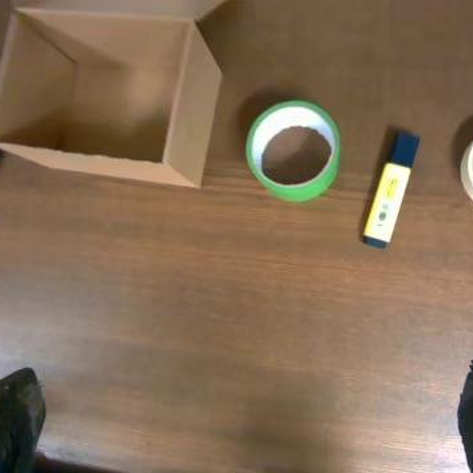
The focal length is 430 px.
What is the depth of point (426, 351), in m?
0.415
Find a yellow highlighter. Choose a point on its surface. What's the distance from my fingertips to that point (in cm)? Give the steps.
Where the fingertips would meet: at (251, 391), depth ≈ 9.5 cm
Yellow highlighter: at (380, 227), depth ≈ 42.0 cm
Ahead = object depth - fingertip depth = 42.0 - 9.5 = 32.5 cm
Right of the fingertips ≈ 12.6 cm
Down from the fingertips ≈ -4.2 cm
Straight-line distance = sqrt(ahead^2 + right^2 + down^2) = sqrt(32.5^2 + 12.6^2 + (-4.2)^2) = 35.1 cm
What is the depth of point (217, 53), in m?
0.486
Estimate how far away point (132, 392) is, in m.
0.467
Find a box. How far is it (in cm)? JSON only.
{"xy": [108, 83], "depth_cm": 50.9}
